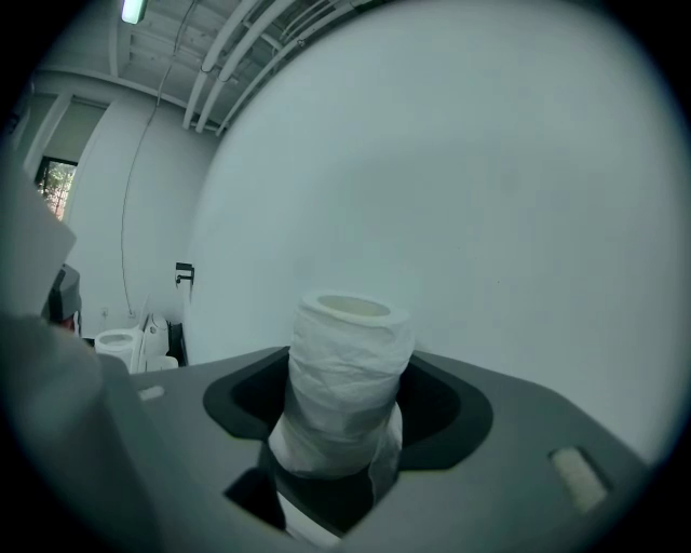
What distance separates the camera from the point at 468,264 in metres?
0.098

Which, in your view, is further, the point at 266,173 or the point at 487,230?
the point at 266,173

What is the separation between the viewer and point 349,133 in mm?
171

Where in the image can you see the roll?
(346, 373)

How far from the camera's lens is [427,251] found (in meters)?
0.114

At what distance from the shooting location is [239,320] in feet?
0.887

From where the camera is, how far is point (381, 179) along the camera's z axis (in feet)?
0.461

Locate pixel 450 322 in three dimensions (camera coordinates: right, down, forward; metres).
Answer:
(0.072, 0.033, 0.100)

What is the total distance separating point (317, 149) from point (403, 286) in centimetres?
22.3

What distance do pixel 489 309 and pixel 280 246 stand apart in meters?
0.237

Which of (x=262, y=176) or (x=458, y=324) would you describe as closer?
(x=458, y=324)

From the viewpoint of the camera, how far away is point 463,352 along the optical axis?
0.303 feet

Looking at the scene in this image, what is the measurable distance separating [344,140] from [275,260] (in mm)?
185

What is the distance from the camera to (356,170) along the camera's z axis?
15.8 cm

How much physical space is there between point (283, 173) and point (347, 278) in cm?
22.8

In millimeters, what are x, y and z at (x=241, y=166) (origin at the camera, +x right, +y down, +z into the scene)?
(-316, -325, 388)

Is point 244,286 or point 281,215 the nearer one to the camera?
point 281,215

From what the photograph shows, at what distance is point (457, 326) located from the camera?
0.320 feet
